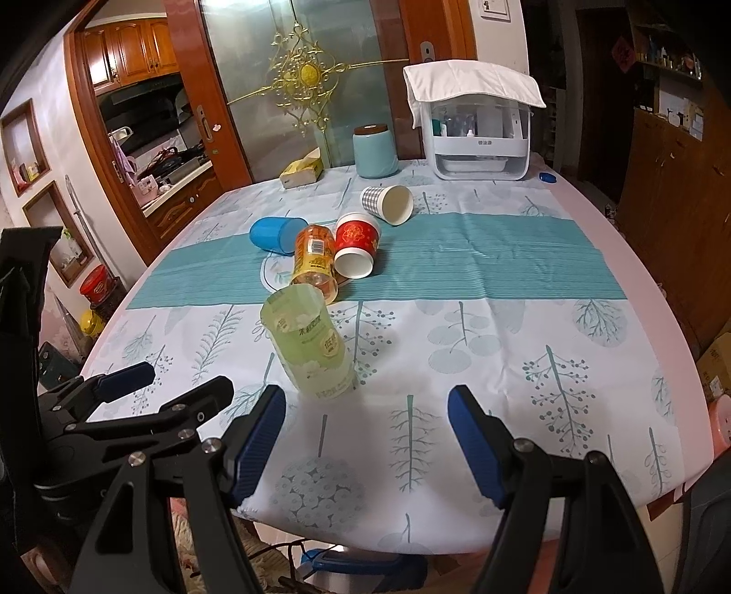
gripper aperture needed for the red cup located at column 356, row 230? around 0.057m
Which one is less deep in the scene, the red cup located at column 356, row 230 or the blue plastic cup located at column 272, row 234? the red cup
